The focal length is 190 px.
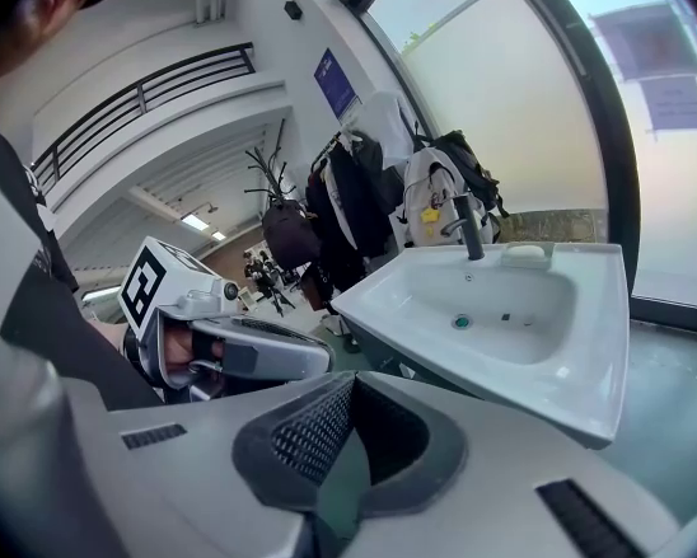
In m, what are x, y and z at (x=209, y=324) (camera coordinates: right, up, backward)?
(-0.102, -0.033, -0.123)

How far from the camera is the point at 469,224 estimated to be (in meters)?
0.427

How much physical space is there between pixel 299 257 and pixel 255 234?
3.717 metres

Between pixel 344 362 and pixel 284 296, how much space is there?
278.5 cm

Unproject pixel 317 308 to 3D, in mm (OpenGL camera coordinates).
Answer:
(-236, -220, -1431)

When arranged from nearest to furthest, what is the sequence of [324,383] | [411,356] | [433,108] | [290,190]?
1. [324,383]
2. [411,356]
3. [433,108]
4. [290,190]

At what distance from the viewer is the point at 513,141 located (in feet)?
2.244

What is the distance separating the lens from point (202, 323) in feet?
0.399

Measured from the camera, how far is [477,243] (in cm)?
44.2

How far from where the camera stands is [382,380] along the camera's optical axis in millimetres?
92

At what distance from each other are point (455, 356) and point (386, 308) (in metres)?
0.380

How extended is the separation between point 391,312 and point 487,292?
0.305 m

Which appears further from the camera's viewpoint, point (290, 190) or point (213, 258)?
point (213, 258)

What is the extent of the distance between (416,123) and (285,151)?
88.73 inches

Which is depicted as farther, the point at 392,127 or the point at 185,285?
the point at 392,127

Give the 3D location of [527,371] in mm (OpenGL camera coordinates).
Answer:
(218, -115, -166)

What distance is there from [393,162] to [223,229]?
446.0 cm

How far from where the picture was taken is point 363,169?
43.25 inches

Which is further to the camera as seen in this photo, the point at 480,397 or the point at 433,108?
the point at 433,108

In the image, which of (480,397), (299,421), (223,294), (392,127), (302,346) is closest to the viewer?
(299,421)

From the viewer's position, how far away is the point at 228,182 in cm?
293.0

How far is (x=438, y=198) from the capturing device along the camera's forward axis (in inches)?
28.11

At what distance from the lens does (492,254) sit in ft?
1.417
